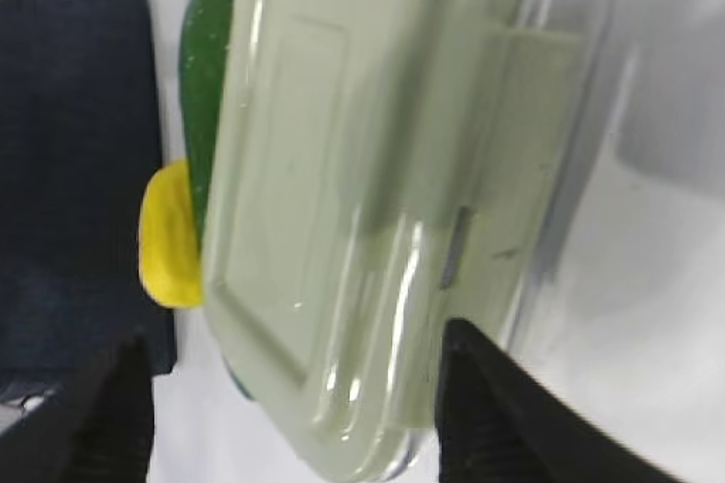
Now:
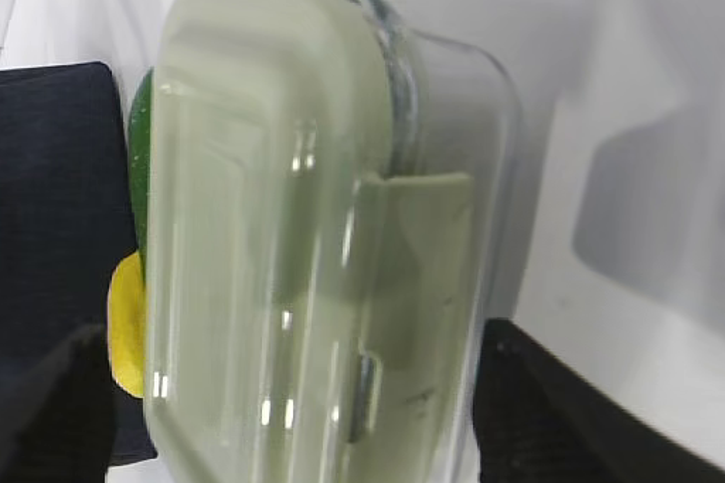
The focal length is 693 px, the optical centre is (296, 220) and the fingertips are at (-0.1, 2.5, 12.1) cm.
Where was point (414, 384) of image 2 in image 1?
[504, 241]
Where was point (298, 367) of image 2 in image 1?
[396, 215]
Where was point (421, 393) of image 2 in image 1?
[507, 250]
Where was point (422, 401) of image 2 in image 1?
[506, 259]
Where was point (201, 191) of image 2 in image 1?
[291, 65]
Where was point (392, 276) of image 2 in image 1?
[502, 130]
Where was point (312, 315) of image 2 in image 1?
[418, 166]
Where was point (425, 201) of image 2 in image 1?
[543, 56]
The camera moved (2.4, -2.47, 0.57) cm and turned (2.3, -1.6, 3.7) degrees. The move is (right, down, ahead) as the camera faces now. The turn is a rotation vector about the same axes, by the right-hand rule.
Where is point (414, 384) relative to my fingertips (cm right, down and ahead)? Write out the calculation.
Same point in image 1: (504, 241)
Lens distortion: small
Without the rotation = (504, 241) rotated by (-2.3, 1.6, -3.7) degrees = (527, 255)
Parallax in y = 255 - 384 = -129 px
Pixels from centre = 255 - 220 = 35 px
Depth = (focal length · move down - pixels from centre · move ahead) / parallax = (693 · (-2.47) - 35 · 0.57) / (-129) = (-1711.71 - 19.95) / (-129) = -1731.66 / (-129) = 13.4 cm
Right of the camera = (x - centre x) · depth / focal length = (414 - 296) · 13.4 / 693 = 2.3 cm
Down from the camera = (y - centre y) · depth / focal length = (384 - 220) · 13.4 / 693 = 3.2 cm
Offset = (right, down, depth) - fingertips = (2.3, 3.2, 13.4) - (-0.1, 2.5, 12.1) = (2.4, 0.7, 1.3) cm
Would the fingertips close on that exact spot? maybe
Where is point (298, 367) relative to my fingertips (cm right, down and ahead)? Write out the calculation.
Same point in image 1: (396, 215)
Lens distortion: small
Without the rotation = (396, 215) rotated by (-2.3, 1.6, -3.7) degrees = (416, 236)
Parallax in y = 236 - 367 = -131 px
Pixels from centre = 236 - 220 = 16 px
Depth = (focal length · move down - pixels from centre · move ahead) / parallax = (693 · (-2.47) - 16 · 0.57) / (-131) = (-1711.71 - 9.12) / (-131) = -1720.83 / (-131) = 13.1 cm
Right of the camera = (x - centre x) · depth / focal length = (298 - 296) · 13.1 / 693 = 0.0 cm
Down from the camera = (y - centre y) · depth / focal length = (367 - 220) · 13.1 / 693 = 2.8 cm
Offset = (right, down, depth) - fingertips = (0.0, 2.8, 13.1) - (-0.1, 2.5, 12.1) = (0.1, 0.3, 1.0) cm
Would the fingertips close on that exact spot? maybe
